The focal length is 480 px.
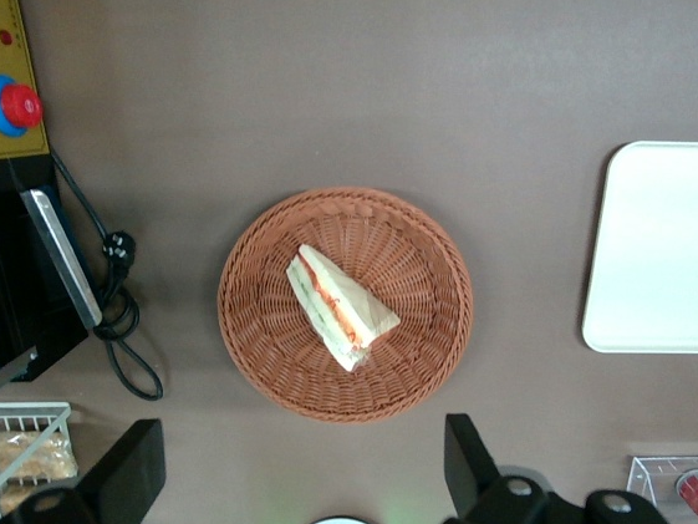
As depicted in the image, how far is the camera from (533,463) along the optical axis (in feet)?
2.194

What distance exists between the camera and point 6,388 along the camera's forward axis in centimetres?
66.0

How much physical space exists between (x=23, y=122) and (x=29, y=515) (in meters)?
0.507

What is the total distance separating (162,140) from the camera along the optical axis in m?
0.557

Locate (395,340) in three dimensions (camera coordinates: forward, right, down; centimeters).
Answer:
(60.7, 5.9, 9.9)

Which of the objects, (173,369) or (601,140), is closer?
(601,140)

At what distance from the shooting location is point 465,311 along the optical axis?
21.41 inches

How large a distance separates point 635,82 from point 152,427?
1.926 ft

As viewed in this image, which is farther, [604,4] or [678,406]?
[678,406]

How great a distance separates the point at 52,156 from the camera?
1.829 feet

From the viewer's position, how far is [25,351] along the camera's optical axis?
506 mm

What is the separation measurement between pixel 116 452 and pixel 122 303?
0.541 metres

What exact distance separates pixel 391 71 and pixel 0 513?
0.729 meters

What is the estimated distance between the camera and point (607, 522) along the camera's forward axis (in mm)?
90

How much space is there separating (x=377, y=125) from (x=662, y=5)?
1.066ft

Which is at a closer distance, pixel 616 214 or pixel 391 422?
pixel 616 214

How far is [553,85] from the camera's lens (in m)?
0.524

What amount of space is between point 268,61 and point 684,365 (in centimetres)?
64.5

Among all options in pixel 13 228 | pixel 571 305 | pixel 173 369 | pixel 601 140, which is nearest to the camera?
pixel 13 228

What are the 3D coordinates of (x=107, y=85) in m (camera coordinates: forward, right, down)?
(0.541, -0.266, -0.195)

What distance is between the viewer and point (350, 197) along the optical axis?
516 mm

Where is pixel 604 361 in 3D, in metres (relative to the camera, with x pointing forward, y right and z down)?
(0.619, 0.336, 0.131)

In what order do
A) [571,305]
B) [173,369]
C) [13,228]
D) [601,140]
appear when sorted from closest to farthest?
[13,228]
[601,140]
[571,305]
[173,369]
